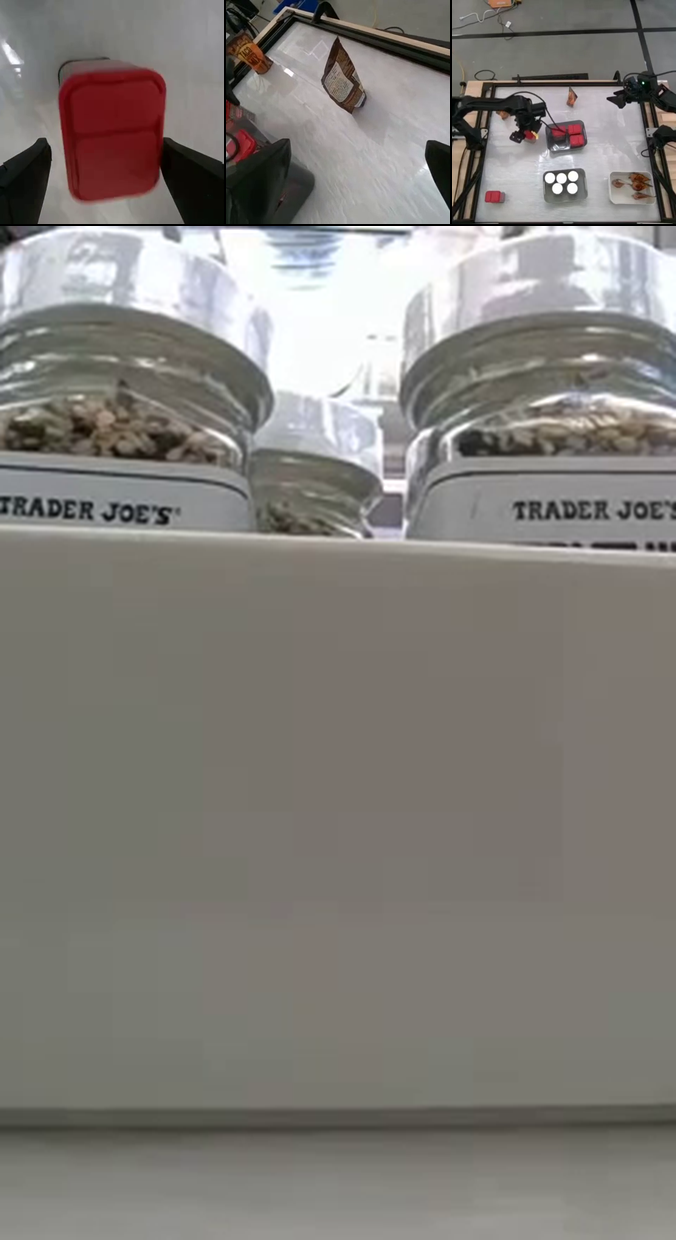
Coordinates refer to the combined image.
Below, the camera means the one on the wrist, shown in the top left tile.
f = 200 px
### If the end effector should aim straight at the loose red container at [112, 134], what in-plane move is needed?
Right: 0.1 centimetres and up: 1.8 centimetres.

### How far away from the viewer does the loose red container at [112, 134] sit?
Roughly 8.6 centimetres.

